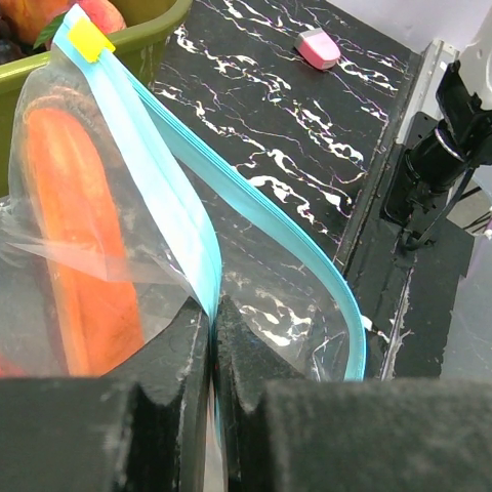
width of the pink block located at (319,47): 60 mm
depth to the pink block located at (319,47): 574 mm
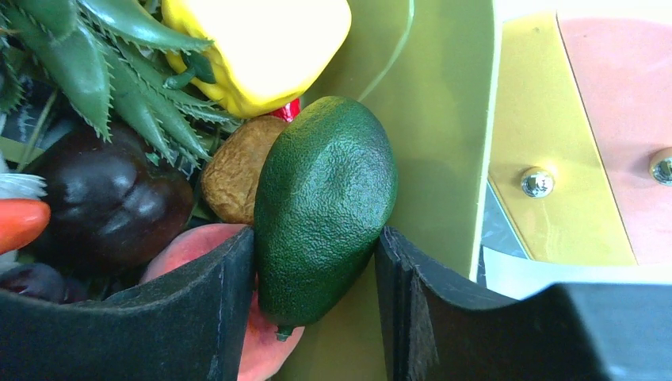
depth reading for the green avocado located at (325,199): 122 mm
